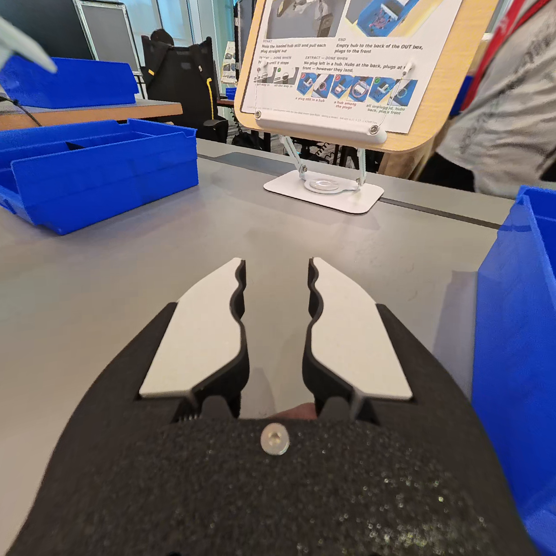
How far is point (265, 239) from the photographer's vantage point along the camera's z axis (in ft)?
1.133

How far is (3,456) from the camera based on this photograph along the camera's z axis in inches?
5.62

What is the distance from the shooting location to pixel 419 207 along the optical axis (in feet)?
1.460

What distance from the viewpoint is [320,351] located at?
7.3cm

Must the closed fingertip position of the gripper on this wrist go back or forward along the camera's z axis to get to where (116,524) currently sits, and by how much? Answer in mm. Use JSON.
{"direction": "back", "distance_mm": 105}

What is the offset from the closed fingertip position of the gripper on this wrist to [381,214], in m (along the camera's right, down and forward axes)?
(0.188, -0.105, 0.277)

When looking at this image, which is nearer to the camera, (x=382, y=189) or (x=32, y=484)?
(x=32, y=484)

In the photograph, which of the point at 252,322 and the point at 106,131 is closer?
the point at 252,322

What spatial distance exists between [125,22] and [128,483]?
2243 mm

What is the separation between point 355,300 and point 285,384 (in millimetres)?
118

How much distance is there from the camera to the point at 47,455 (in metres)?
0.144

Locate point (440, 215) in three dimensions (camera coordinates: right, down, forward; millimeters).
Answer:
(292, -113, 421)

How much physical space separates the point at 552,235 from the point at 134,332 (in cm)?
43.1

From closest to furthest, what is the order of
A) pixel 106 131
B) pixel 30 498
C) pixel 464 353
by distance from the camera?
1. pixel 30 498
2. pixel 464 353
3. pixel 106 131

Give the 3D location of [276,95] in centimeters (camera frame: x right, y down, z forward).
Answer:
(-0.3, -30.1, 38.4)

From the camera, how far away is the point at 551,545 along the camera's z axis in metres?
0.086

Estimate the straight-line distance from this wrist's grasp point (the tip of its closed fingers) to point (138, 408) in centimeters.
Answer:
10.1

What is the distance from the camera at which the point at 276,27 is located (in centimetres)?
37.4

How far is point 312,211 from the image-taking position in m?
0.419

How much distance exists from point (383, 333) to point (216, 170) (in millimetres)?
613

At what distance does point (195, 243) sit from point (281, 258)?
12.5 centimetres

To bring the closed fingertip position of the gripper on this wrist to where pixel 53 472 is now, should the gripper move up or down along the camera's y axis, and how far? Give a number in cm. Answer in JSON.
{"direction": "down", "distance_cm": 4.9}

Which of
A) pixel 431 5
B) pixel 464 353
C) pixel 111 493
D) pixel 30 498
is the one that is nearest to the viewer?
pixel 111 493

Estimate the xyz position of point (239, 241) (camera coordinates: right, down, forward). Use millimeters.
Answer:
(-56, -53, 337)

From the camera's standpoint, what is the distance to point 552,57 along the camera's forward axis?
586mm

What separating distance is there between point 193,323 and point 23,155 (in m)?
0.564

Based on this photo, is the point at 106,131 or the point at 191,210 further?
the point at 106,131
